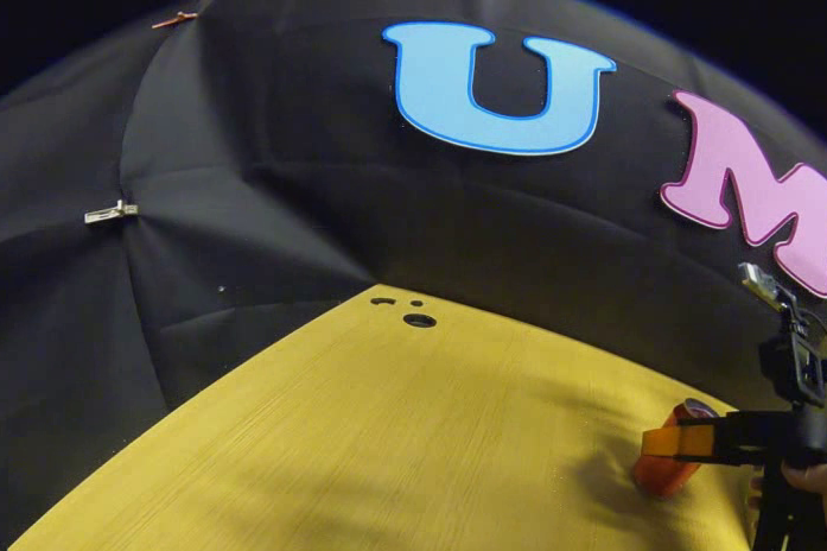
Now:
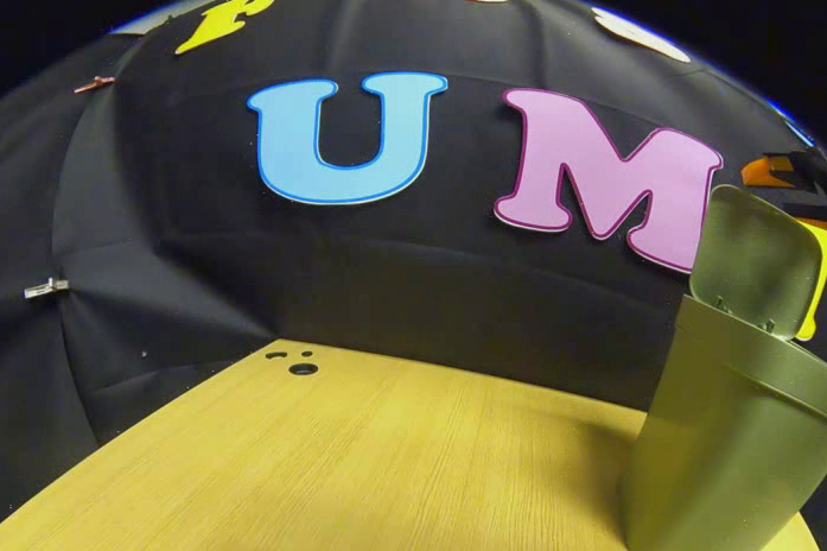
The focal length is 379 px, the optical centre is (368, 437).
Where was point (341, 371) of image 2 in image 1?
[458, 327]
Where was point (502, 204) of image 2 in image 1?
[669, 190]
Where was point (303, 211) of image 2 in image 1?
[443, 153]
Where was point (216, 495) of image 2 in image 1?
[368, 479]
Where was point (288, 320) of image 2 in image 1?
[398, 265]
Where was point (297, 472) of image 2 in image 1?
[458, 452]
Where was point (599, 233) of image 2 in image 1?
[752, 239]
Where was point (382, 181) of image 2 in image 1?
[546, 138]
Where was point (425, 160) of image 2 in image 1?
[594, 129]
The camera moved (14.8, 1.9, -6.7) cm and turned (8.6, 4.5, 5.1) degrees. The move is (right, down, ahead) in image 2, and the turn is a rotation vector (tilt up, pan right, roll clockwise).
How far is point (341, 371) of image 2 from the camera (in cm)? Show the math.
Match in image 1: (458, 327)
Lens distortion: too large to triangulate
Estimated depth ≈ 68.7 cm
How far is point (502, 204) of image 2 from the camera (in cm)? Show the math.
Match in image 1: (669, 190)
Lens distortion: too large to triangulate
Estimated depth ≈ 43.3 cm
